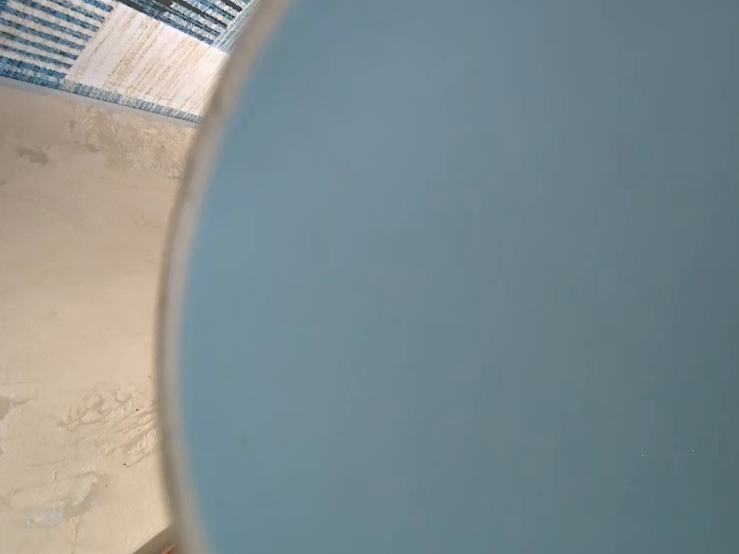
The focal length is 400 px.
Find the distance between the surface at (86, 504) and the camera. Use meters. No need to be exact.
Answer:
The surface at (86, 504) sits about 0.33 m away.
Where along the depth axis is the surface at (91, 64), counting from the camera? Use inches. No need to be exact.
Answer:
Estimated at 19 in.
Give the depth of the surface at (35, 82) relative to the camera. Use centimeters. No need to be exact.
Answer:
That's 46 cm.
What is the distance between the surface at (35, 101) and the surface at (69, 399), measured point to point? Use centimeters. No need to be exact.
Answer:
The distance is about 28 cm.
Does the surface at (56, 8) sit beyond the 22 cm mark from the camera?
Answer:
Yep.
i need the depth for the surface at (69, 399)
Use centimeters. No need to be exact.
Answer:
About 35 cm.
